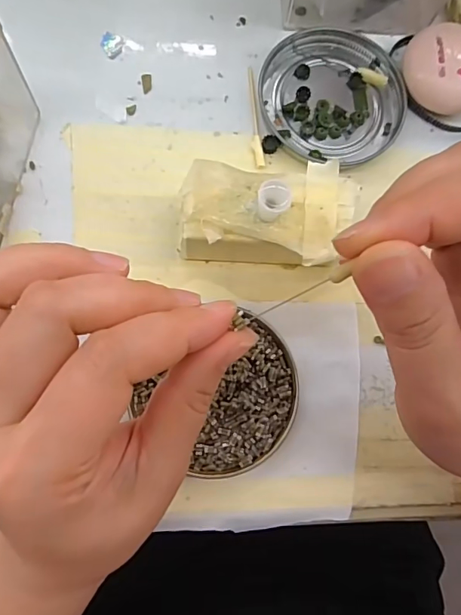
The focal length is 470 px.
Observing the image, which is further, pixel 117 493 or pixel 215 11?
pixel 215 11

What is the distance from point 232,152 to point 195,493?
0.17 meters

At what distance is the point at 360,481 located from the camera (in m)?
0.23

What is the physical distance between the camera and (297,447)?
0.22 m

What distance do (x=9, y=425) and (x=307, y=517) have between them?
156 mm

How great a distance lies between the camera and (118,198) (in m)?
0.25

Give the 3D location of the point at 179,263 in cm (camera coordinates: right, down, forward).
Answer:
(-2.6, -2.2, 24.0)

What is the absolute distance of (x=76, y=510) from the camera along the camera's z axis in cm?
13.0

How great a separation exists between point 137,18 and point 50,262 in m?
0.20

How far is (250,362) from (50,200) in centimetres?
13.0

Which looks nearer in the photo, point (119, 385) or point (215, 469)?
point (119, 385)

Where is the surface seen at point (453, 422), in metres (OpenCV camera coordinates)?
(0.063, 0.033, 0.131)

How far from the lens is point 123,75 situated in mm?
259

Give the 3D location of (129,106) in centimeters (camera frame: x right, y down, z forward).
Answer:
(-5.4, -10.6, 25.6)

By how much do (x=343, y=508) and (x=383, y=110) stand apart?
21.4 centimetres

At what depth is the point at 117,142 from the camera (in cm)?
25.1

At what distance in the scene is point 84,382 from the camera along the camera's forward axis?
122mm

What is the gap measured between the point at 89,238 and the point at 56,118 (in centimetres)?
6.7

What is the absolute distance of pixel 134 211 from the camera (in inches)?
9.64

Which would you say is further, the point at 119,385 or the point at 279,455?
the point at 279,455

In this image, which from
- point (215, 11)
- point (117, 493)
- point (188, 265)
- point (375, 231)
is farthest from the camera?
point (215, 11)

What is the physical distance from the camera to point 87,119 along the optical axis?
0.25 meters

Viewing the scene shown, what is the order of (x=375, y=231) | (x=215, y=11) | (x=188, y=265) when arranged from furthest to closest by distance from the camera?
1. (x=215, y=11)
2. (x=188, y=265)
3. (x=375, y=231)
